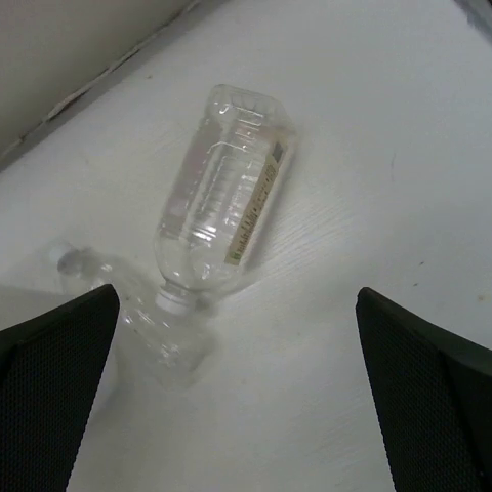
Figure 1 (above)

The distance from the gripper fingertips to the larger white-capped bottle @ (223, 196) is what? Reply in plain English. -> 25.6 cm, roughly.
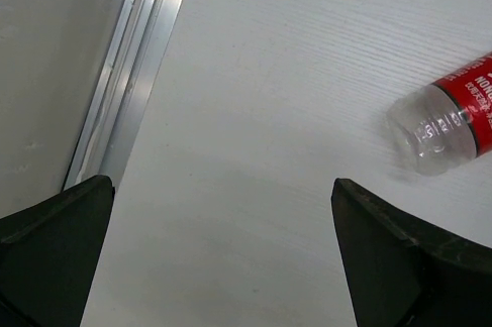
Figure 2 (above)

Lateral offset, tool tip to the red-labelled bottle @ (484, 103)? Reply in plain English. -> Just about 16.8 cm right.
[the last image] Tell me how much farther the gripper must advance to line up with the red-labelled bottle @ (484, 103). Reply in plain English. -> The red-labelled bottle @ (484, 103): 10.2 cm.
